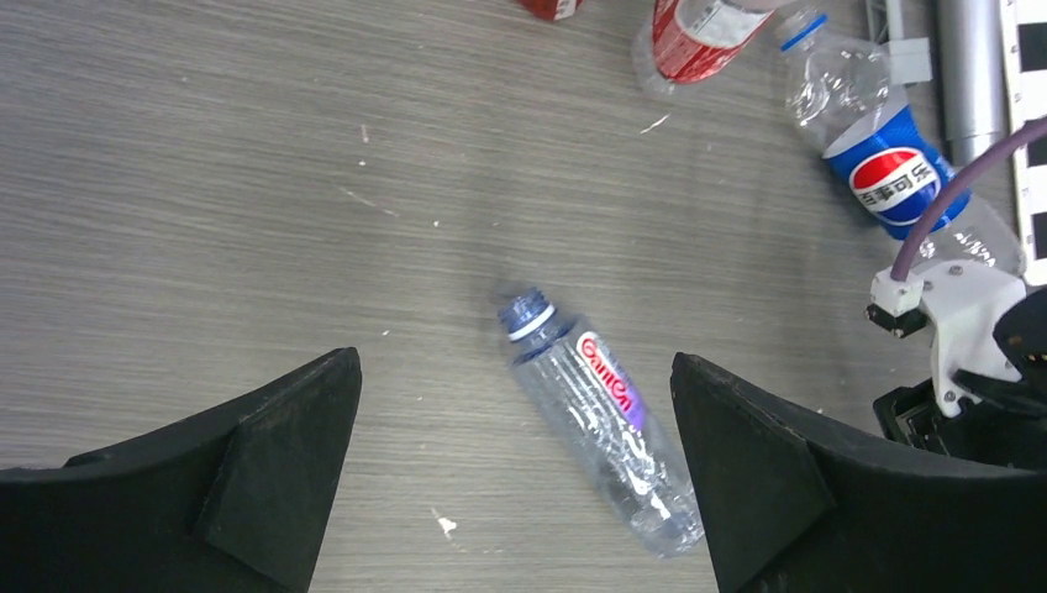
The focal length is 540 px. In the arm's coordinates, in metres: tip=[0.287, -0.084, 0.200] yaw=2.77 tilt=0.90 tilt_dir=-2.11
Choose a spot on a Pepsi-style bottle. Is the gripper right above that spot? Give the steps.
Pepsi-style bottle: at (892, 167)
Spot straight below the gripper: (452, 330)
Offset right in the image ~ 0.271 m
Offset up in the image ~ 0.103 m
Image right, in the arm's axes = (cos(yaw), sin(yaw)) = (cos(2.77), sin(2.77)) = (-0.932, 0.363)
Image up, in the arm's axes = (-sin(yaw), cos(yaw)) = (-0.363, -0.932)
Move = offset right * image right + offset up * image up = 0.271 * (-0.932, 0.363) + 0.103 * (-0.363, -0.932) = (-0.290, 0.002) m
New position = tip + move = (0.287, -0.084) + (-0.290, 0.002) = (-0.003, -0.082) m
Length of the move = sqrt((-0.290)**2 + 0.002**2) = 0.290 m
Lined up (within 0.02 m)? 0.290 >= 0.02, so no
